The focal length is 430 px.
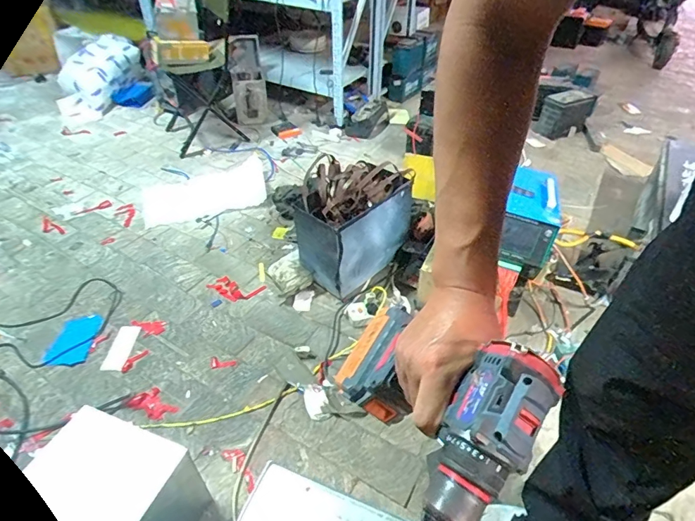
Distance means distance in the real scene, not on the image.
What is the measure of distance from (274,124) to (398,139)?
76.1 cm

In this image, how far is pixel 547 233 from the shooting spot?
1134 mm

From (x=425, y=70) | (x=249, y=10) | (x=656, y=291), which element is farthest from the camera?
(x=425, y=70)

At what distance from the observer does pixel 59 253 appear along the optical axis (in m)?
1.618

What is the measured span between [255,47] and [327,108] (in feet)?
1.660

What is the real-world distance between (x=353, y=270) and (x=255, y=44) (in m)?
1.702

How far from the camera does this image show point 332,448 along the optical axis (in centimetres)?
102.5

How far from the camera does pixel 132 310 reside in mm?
1371

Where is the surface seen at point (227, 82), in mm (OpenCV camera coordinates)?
(-644, -951, 2291)

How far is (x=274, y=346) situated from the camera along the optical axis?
1.249 metres

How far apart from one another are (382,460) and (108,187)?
5.770ft

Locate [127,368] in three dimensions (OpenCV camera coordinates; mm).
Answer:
(-621, 305, 1208)

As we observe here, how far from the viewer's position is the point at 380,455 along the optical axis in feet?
3.308

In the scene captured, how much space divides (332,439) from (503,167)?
0.855 m

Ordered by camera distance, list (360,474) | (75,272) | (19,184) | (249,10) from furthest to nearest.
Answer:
1. (249,10)
2. (19,184)
3. (75,272)
4. (360,474)

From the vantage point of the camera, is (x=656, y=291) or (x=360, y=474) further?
(x=360, y=474)

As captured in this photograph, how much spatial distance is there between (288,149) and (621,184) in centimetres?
156.2

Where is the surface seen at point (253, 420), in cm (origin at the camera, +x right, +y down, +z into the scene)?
(-23.8, 40.4, 108.1)

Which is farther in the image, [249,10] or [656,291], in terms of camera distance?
[249,10]

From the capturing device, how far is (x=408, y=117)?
2.516m

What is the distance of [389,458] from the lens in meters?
1.003

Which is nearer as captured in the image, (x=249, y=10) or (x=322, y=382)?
(x=322, y=382)

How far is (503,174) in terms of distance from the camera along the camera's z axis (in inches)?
15.13
